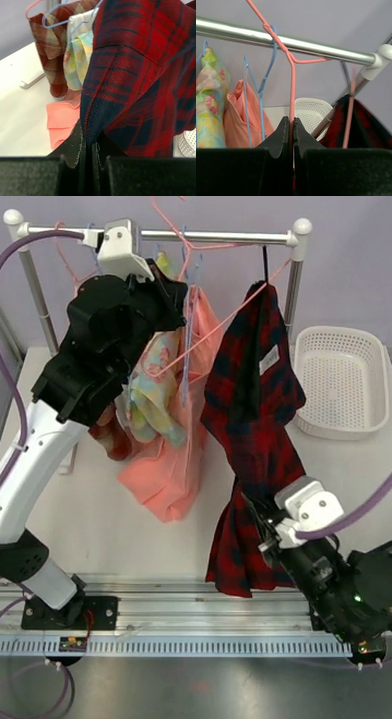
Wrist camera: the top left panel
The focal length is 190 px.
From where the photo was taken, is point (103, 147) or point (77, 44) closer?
point (103, 147)

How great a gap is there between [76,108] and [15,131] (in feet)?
0.740

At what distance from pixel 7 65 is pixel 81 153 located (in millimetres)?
840

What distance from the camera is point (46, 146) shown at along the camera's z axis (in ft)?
1.972

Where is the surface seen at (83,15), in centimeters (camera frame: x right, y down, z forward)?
(-3.8, -21.1, 48.7)

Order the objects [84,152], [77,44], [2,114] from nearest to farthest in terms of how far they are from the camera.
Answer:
[84,152], [77,44], [2,114]

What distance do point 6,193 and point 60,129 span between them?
630 mm

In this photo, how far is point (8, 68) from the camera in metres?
0.800

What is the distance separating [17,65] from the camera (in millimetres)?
820

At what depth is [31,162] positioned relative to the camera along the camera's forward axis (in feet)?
0.110

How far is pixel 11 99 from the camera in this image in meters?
0.698

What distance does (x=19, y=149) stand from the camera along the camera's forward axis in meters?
0.578

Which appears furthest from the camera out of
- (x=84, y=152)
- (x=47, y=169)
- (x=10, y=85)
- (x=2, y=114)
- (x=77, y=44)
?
(x=10, y=85)

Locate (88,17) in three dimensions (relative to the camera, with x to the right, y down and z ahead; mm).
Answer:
(-26, -208, 494)

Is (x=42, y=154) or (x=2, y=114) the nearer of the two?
(x=42, y=154)

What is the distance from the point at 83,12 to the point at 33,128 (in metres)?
0.396

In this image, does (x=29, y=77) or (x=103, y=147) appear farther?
(x=29, y=77)

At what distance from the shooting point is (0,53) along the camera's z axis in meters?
0.863

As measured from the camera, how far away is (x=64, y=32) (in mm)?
501

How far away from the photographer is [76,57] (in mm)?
493

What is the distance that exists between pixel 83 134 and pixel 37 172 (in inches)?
3.06

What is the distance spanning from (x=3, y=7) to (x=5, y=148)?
0.560m

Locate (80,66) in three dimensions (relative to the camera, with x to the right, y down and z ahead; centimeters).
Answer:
(-4.8, -8.2, 50.9)
